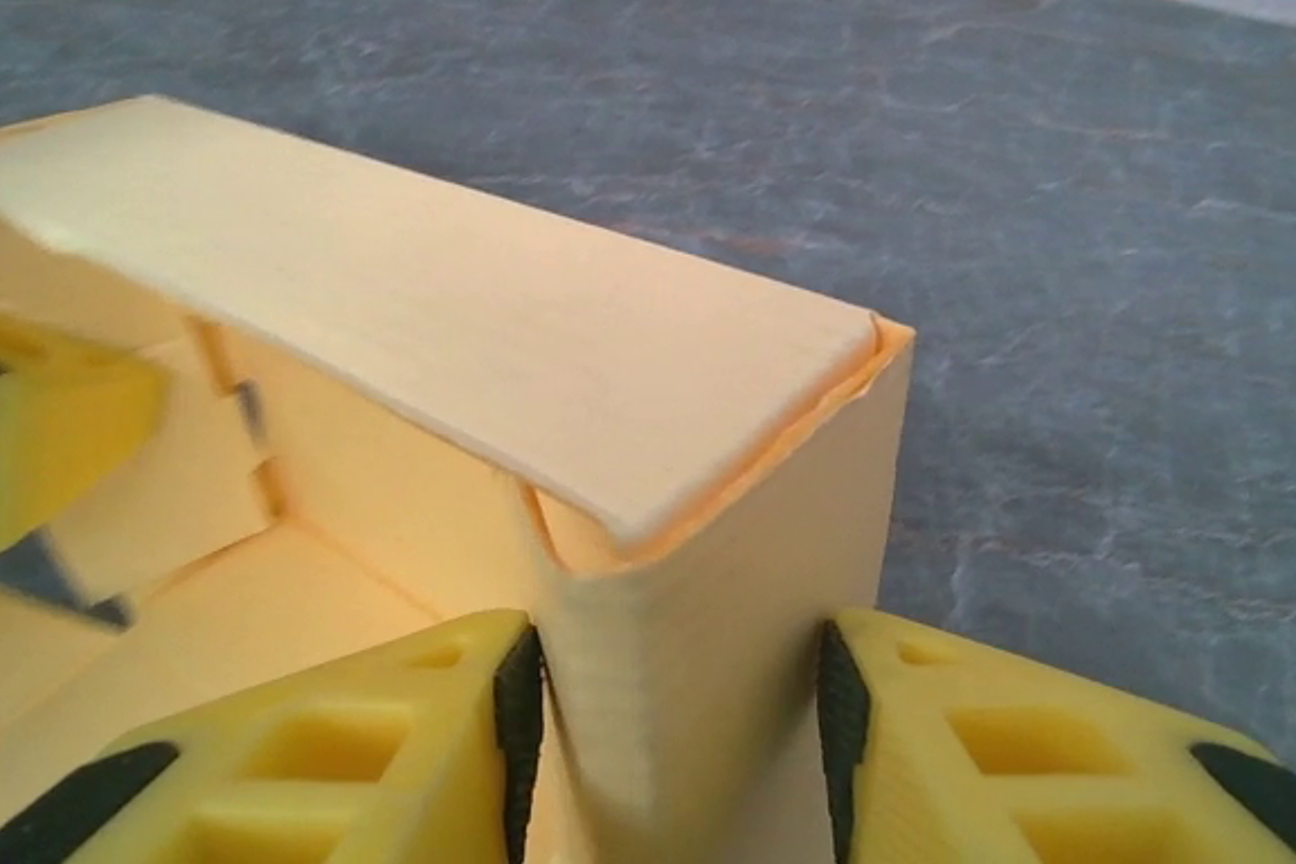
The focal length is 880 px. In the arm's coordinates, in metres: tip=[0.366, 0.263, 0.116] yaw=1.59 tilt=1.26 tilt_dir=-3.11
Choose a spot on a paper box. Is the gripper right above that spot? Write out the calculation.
Paper box: pixel (453, 399)
Going straight down, the gripper lands at: (683, 649)
Offset right in the image: about -0.019 m
Offset up in the image: about 0.008 m
Image right, in the arm's axes = (cos(yaw), sin(yaw)) = (cos(1.59), sin(1.59)) = (-0.019, 1.000)
Image up, in the arm's axes = (-sin(yaw), cos(yaw)) = (-1.000, -0.019)
Move = offset right * image right + offset up * image up = -0.019 * (-0.019, 1.000) + 0.008 * (-1.000, -0.019) = (-0.008, -0.019) m
Goal = tip + move = (0.366, 0.263) + (-0.008, -0.019) = (0.358, 0.244) m
Length of the move = sqrt((-0.008)^2 + (-0.019)^2) = 0.021 m
Lined up (within 0.02 m)? 0.021 >= 0.02, so no
